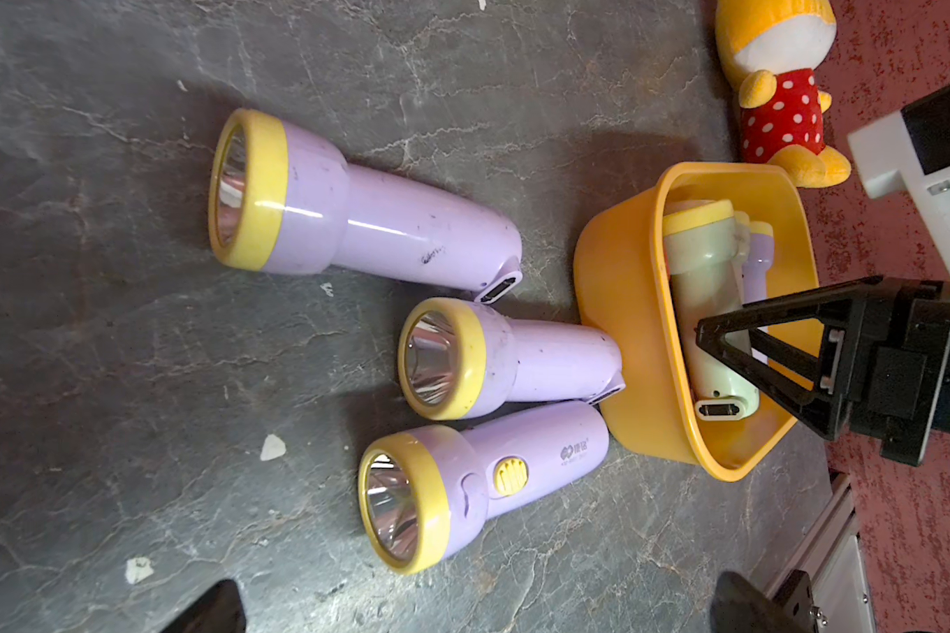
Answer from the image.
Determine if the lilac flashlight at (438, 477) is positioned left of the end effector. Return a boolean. true
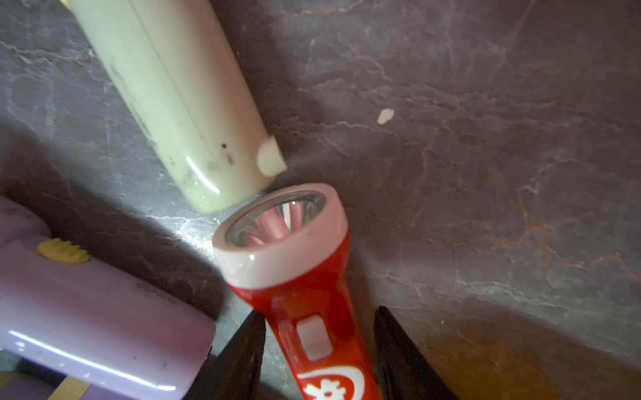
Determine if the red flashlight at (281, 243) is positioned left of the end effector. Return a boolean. true
